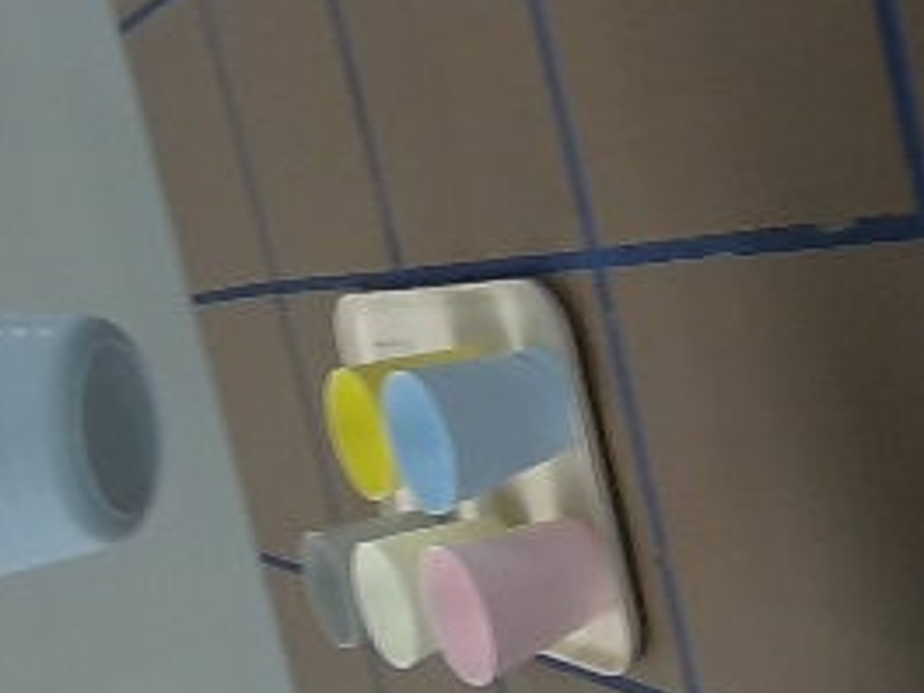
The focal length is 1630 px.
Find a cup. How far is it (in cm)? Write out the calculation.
Location: (505, 600)
Endpoints: (433, 625), (609, 567)
Size in the image = sqrt((609 - 433)**2 + (625 - 567)**2) = 185 px
True size ~ 8.7 cm
Distance from the camera = focal length * true size / size in the image = 1630 * 8.7 / 185 = 76.7 cm
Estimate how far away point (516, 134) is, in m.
0.696
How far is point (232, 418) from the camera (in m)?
1.043
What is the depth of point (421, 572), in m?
0.821
